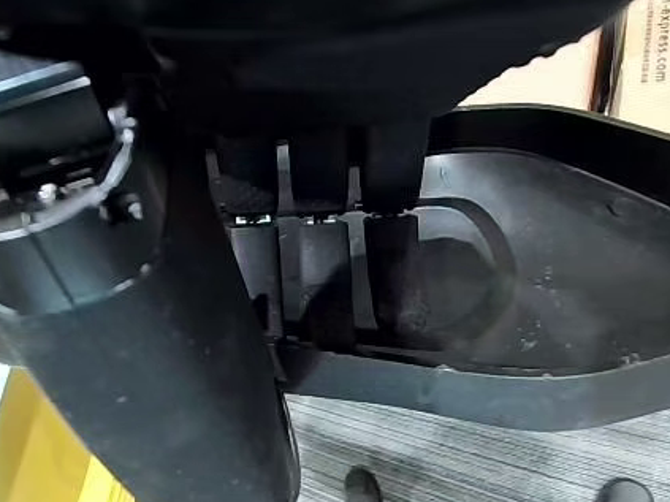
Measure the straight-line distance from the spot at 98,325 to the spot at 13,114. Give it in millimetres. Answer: about 25 mm
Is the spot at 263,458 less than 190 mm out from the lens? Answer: yes
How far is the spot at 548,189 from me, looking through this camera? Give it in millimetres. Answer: about 193 mm
